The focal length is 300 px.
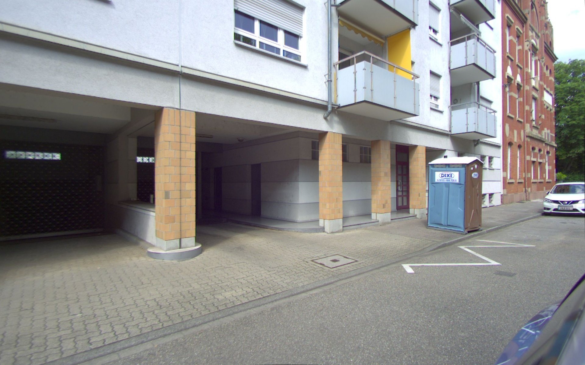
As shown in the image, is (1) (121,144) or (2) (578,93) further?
(2) (578,93)

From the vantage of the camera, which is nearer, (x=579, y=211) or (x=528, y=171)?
(x=579, y=211)

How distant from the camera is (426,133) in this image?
1221 cm

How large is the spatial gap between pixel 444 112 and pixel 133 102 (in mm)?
12496

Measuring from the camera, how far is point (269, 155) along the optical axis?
10844 millimetres

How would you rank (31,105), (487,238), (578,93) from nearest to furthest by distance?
1. (31,105)
2. (487,238)
3. (578,93)

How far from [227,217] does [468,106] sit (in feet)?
43.3

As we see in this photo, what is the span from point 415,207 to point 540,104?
20.5 m

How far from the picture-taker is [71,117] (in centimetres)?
756

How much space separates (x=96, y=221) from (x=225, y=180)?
567 centimetres

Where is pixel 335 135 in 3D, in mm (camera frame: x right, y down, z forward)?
(1348, -1196, 8703)

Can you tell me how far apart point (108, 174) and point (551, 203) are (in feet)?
60.8

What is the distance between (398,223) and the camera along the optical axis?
1028 cm

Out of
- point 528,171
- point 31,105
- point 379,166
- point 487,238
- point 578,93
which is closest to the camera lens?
point 31,105

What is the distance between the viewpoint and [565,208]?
13.4 m

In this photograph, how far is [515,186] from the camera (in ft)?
65.1

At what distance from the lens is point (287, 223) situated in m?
9.77

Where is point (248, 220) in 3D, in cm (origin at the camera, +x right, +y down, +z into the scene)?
(-160, 156, 1196)

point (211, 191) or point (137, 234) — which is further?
point (211, 191)

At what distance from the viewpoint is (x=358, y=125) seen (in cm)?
941

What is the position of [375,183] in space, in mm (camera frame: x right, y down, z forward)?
(2996, 165, 10397)

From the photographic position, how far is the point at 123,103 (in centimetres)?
542

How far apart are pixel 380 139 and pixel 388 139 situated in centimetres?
43
